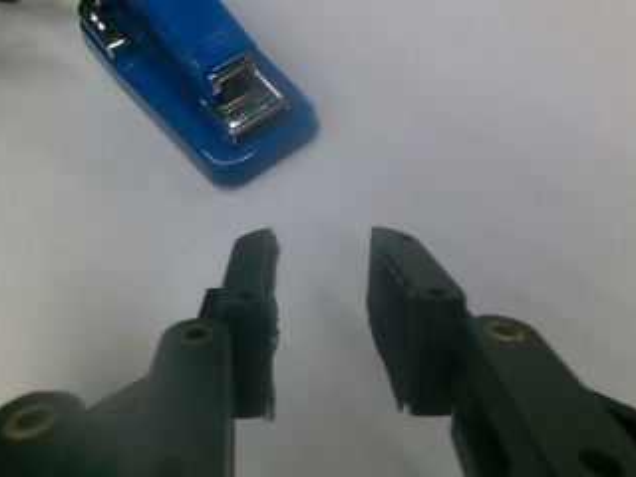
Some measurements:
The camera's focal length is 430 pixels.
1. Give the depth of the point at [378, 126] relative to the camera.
6.7 inches
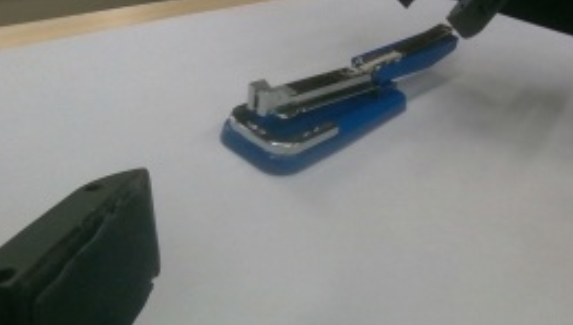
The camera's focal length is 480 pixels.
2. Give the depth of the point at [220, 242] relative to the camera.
8.6 inches
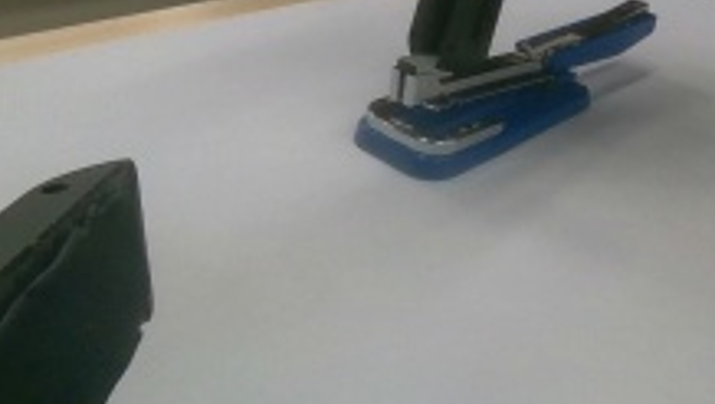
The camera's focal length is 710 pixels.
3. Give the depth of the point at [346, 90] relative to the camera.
15.1 inches
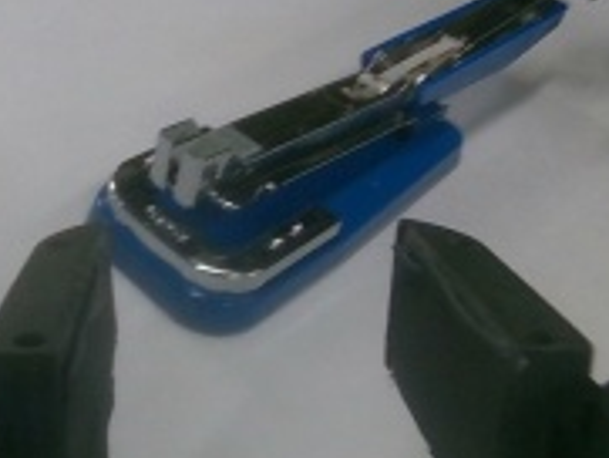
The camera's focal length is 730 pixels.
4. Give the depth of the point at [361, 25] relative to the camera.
13.2 inches
